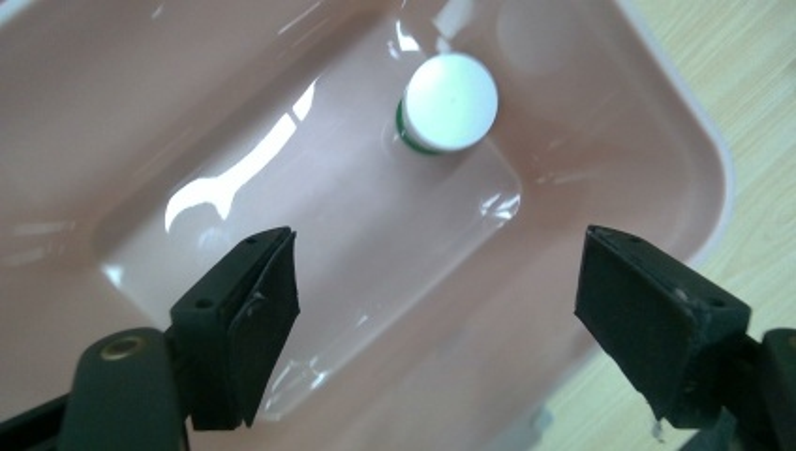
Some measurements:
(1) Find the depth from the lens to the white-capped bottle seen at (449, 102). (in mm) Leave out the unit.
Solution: 175
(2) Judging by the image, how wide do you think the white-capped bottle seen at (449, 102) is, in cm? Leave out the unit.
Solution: 4.2
